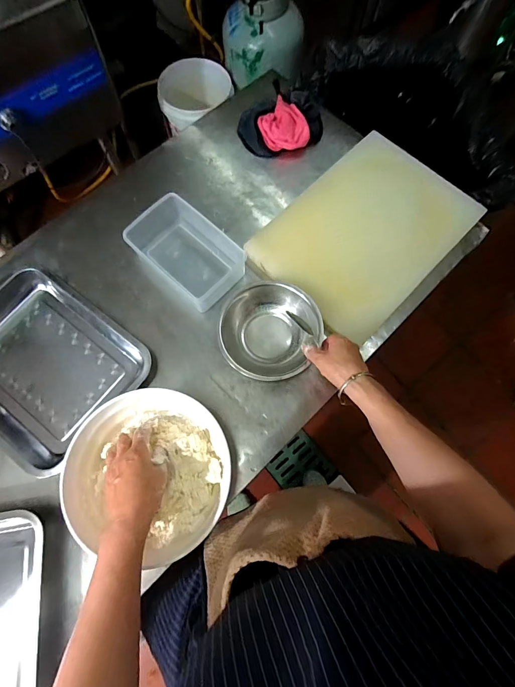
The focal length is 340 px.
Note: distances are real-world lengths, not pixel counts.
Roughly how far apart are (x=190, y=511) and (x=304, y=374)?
269mm

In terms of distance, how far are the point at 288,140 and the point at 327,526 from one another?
68.1cm

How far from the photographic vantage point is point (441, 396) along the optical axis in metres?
1.52

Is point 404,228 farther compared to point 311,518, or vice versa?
point 404,228

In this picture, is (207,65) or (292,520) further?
(207,65)

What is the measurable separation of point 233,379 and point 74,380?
0.26 m

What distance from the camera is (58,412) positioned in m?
0.54

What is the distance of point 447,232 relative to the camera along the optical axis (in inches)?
23.99

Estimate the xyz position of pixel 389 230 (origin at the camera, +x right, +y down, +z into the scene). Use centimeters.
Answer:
(23.8, -20.5, 61.2)

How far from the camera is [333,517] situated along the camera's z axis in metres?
0.40

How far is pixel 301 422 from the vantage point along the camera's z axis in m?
0.55

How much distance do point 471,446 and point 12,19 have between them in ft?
6.82

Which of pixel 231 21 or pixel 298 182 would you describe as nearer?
pixel 298 182

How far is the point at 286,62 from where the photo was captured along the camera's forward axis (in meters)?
1.33

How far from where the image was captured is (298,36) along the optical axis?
1290 millimetres

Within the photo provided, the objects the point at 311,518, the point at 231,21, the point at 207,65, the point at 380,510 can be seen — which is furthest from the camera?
the point at 207,65

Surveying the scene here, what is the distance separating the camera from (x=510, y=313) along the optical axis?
1.42m

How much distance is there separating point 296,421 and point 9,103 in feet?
3.86

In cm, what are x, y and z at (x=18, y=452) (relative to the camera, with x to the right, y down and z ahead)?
(-35.6, 16.2, 50.3)

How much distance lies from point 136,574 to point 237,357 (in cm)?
30.6

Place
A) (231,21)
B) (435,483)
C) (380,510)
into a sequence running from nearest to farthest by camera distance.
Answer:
(435,483), (380,510), (231,21)

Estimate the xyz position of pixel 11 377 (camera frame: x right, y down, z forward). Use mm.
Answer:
(-405, 57, 558)

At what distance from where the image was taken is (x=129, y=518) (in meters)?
0.38
